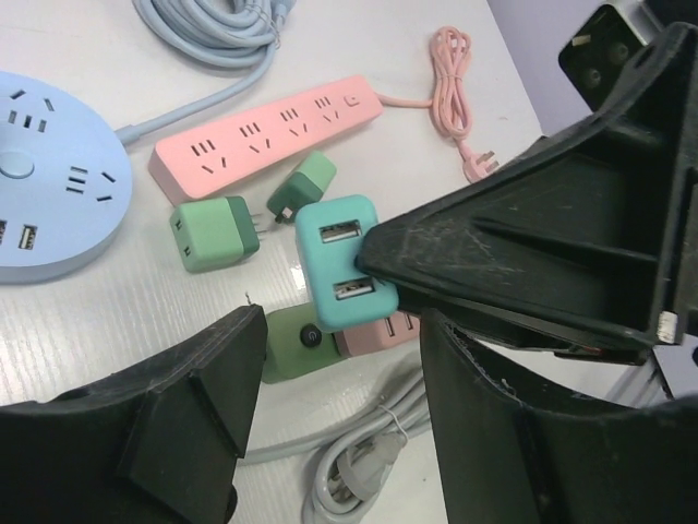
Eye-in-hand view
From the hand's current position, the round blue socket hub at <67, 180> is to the left.
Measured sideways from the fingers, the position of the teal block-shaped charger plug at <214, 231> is 8 centimetres left.
